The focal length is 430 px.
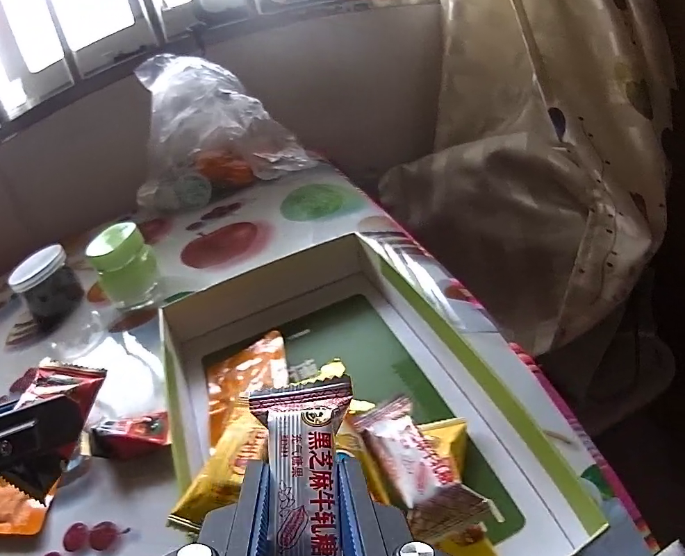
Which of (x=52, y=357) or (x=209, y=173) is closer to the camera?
(x=52, y=357)

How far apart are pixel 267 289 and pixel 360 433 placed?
0.156m

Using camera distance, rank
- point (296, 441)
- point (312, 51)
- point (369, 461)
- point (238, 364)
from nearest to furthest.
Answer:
1. point (296, 441)
2. point (369, 461)
3. point (238, 364)
4. point (312, 51)

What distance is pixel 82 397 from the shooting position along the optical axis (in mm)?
140

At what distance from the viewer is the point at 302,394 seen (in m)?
0.132

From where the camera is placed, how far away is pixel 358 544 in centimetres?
7.5

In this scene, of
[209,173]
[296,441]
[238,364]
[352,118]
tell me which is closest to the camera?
[296,441]

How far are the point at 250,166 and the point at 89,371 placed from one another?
1.209 feet

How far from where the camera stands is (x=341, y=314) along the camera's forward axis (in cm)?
28.5

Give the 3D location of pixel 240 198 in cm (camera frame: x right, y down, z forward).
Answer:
(-12.2, -10.1, 51.1)

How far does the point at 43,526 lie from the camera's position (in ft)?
0.582

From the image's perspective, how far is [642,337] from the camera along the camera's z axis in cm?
54.7

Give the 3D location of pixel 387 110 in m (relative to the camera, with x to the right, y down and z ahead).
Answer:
(0.078, -0.281, 0.672)

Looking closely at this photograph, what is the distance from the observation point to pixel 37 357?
324 mm

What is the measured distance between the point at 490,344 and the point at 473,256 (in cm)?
36.0

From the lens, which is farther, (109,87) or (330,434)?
(109,87)

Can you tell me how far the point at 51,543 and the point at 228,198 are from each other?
43.2cm

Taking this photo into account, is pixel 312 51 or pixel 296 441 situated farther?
pixel 312 51

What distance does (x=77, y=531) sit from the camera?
175 millimetres

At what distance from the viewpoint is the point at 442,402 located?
212 mm

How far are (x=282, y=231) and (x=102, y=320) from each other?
19.1 cm

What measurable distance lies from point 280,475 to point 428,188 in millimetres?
574

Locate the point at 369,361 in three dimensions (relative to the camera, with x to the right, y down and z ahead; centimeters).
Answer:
(1.6, 4.9, 24.6)
